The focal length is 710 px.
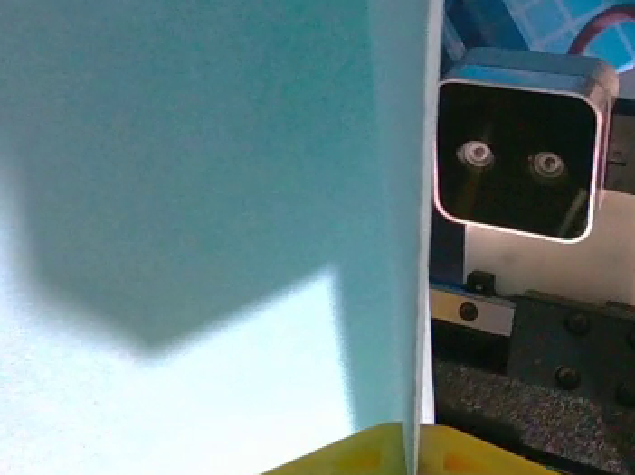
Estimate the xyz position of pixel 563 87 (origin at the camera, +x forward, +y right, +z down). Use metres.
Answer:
(0.158, 0.058, -0.035)

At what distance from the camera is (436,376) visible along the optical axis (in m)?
0.20

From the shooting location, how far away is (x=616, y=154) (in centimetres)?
16.5

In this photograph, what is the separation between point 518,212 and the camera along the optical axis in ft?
0.58

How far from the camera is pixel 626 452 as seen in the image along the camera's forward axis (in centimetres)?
17.7

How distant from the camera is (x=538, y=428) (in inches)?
7.42

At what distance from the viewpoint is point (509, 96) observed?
0.541 ft

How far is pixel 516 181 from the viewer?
6.85 inches

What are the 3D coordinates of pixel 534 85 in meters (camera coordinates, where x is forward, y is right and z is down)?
(0.162, 0.052, -0.036)

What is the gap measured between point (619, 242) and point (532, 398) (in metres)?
0.05

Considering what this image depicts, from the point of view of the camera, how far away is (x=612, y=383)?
177 mm

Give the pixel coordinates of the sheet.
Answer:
(96, 138)
